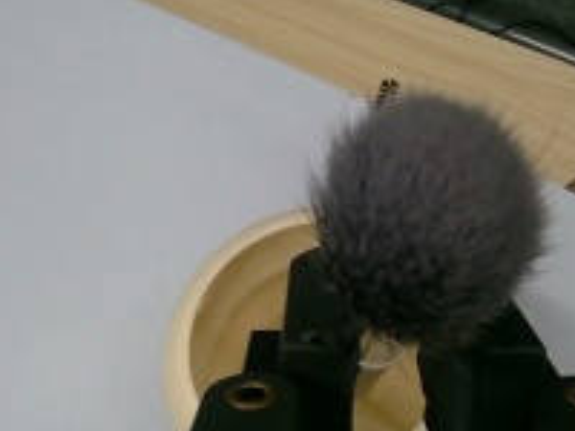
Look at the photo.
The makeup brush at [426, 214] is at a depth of 69mm.
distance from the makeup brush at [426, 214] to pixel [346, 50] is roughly 355mm
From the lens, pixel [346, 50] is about 407mm away.
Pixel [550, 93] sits 360mm from the camera.
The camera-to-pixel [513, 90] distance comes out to 367mm.
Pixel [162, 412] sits 278mm from the camera.
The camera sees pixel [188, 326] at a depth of 189mm.
